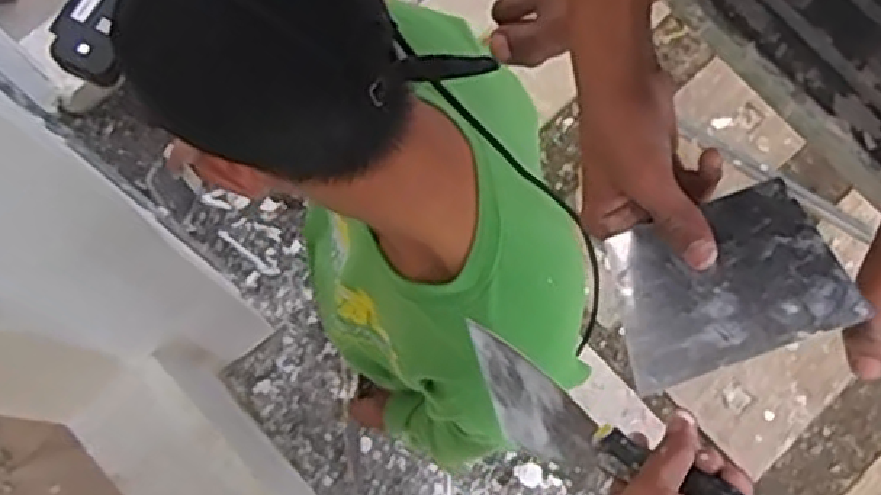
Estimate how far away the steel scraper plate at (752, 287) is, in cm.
47.2
